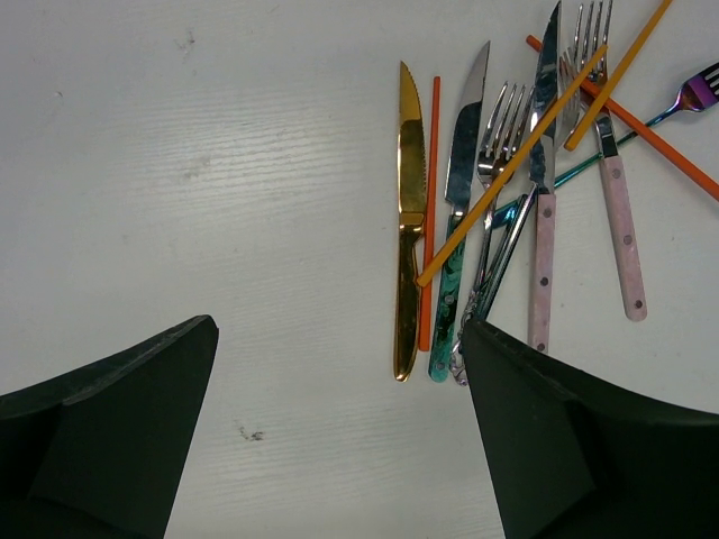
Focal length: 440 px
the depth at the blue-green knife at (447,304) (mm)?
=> Around 299mm.
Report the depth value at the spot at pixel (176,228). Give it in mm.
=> I'd estimate 298mm.
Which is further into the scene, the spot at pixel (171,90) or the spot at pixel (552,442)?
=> I think the spot at pixel (171,90).
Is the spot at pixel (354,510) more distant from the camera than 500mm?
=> No.
